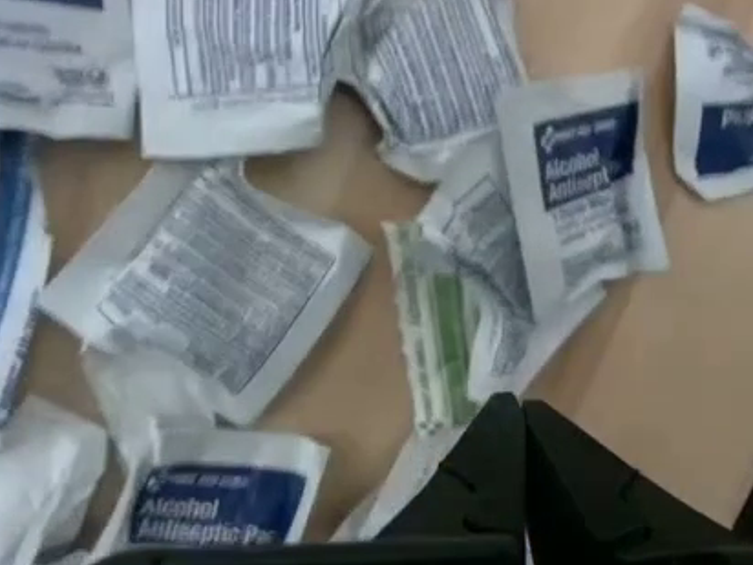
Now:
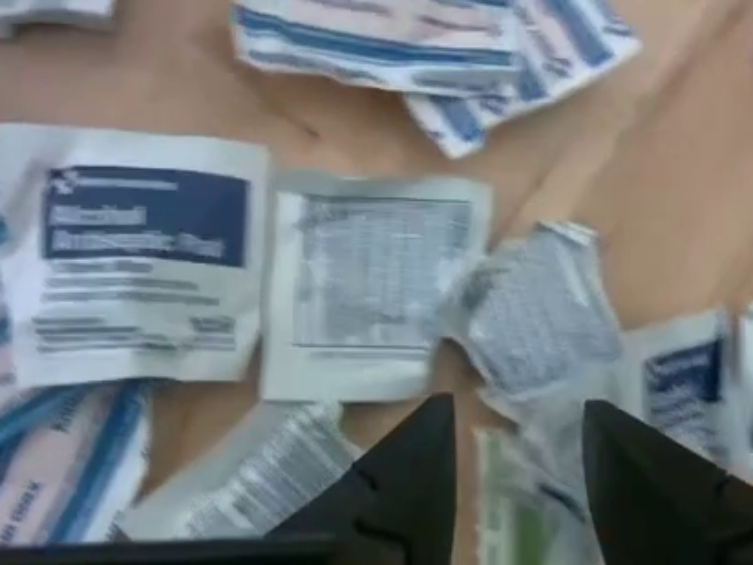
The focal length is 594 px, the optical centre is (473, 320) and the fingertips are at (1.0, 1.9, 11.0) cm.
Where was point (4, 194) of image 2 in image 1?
out of view
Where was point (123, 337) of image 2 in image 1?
out of view
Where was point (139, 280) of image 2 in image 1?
out of view
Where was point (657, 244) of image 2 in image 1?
out of view
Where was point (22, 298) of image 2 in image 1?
out of view
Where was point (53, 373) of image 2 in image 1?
out of view
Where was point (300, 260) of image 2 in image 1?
out of view
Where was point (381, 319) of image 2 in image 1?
[263, 57]
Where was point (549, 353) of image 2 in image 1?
[455, 100]
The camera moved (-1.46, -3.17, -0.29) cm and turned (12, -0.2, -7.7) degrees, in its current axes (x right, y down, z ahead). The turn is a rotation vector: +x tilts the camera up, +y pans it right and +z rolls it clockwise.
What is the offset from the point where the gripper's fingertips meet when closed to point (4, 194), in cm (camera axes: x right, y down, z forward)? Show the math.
In image 1: out of view, so can't triangulate
Depth by eye ~ 11.0 cm
Right of the camera = (x - centre x) * depth / focal length = (4 - 473) * 11.0 / 594 = -8.7 cm
Down from the camera = (y - centre y) * depth / focal length = (194 - 320) * 11.0 / 594 = -2.3 cm
Offset = (right, down, depth) - fingertips = (-8.7, -2.3, 11.0) - (1.0, 1.9, 11.0) = (-9.7, -4.2, 0.0) cm
Between the fingers? no
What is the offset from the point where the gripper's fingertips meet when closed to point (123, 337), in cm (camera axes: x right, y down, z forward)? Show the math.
In image 1: out of view, so can't triangulate
Depth by eye ~ 11.0 cm
Right of the camera = (x - centre x) * depth / focal length = (123 - 473) * 11.0 / 594 = -6.5 cm
Down from the camera = (y - centre y) * depth / focal length = (337 - 320) * 11.0 / 594 = 0.3 cm
Offset = (right, down, depth) - fingertips = (-6.5, 0.3, 11.0) - (1.0, 1.9, 11.0) = (-7.5, -1.6, 0.0) cm
Between the fingers? no
